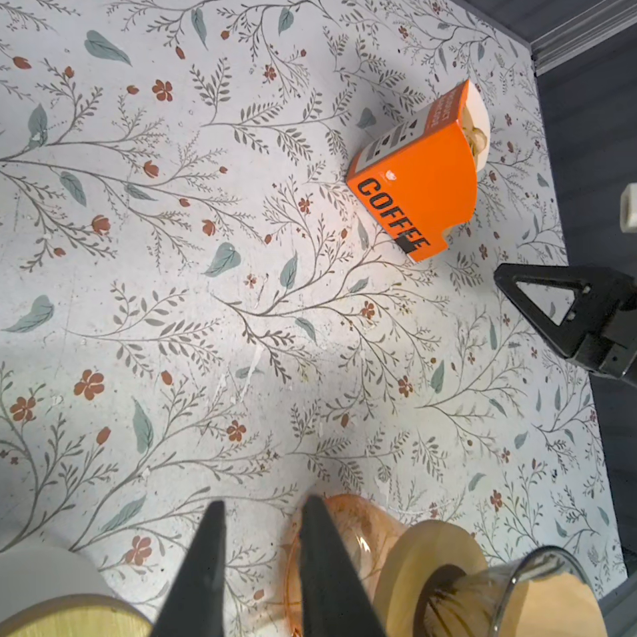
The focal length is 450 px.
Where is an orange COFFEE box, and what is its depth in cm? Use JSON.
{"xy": [412, 173], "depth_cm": 37.8}
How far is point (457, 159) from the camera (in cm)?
35.1
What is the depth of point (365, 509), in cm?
33.3
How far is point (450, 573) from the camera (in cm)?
26.3
